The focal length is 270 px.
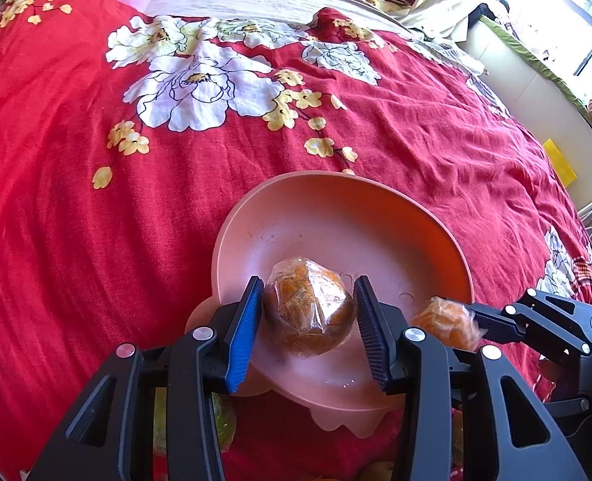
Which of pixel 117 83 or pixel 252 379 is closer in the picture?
pixel 252 379

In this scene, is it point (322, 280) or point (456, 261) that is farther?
point (456, 261)

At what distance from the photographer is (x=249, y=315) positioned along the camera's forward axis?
9.7 centimetres

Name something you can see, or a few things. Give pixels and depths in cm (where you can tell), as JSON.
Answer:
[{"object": "pink-orange bowl", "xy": [338, 175], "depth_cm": 15.8}, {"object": "red flowered bedspread", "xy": [70, 225]}]

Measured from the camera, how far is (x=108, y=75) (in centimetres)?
18.9

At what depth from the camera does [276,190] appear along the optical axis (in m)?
0.15

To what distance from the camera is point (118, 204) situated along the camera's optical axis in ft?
0.44

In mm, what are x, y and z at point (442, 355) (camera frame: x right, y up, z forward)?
(43, -35, 65)

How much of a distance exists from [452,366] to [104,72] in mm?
364

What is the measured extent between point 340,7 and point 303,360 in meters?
0.82

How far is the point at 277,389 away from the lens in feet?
0.33

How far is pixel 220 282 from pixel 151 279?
4.0cm

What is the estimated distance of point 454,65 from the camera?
38.7 cm

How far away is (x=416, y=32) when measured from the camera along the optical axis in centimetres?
105.3

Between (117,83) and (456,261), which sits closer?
(456,261)

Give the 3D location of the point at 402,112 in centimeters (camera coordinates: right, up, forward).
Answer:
(10.8, 13.0, 23.4)

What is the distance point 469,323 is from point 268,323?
0.09 m

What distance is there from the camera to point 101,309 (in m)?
0.11
